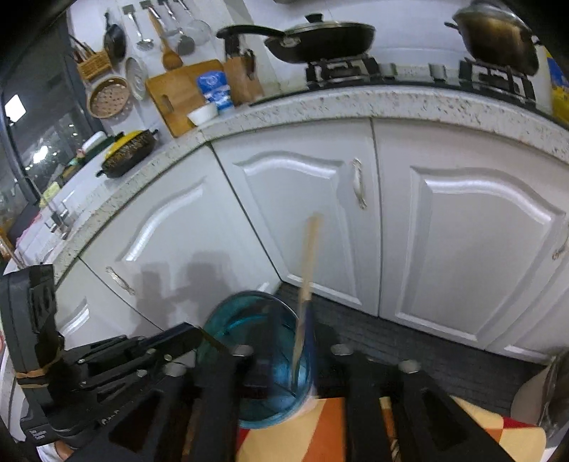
(1) So which is further, pixel (195, 206) or pixel (376, 157)?
[a] pixel (195, 206)
[b] pixel (376, 157)
Solution: a
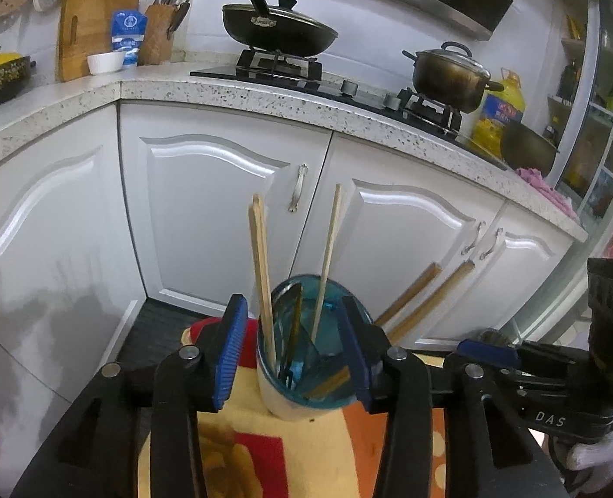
(2) So which is further, pixel (261, 217) or pixel (128, 211)?
[a] pixel (261, 217)
[b] pixel (128, 211)
Solution: b
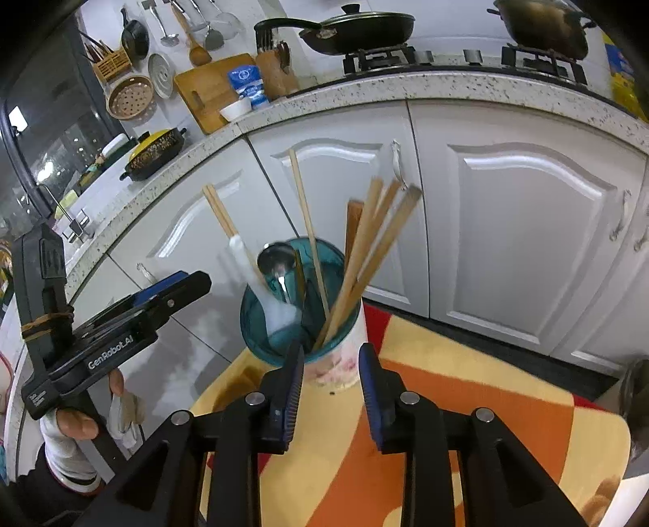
(3) So which is further, pixel (159, 108) or pixel (400, 444)?
[a] pixel (159, 108)
[b] pixel (400, 444)
Solution: a
